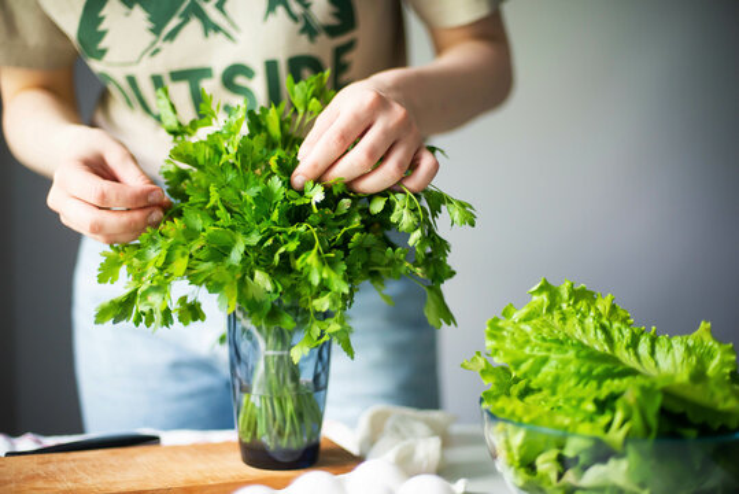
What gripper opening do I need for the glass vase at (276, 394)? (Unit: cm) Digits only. 7.0
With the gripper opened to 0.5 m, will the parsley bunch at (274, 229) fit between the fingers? Yep.
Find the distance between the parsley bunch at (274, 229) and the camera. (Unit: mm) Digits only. 674
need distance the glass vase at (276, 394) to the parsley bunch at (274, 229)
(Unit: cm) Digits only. 14.2
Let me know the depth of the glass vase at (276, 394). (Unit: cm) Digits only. 74.9
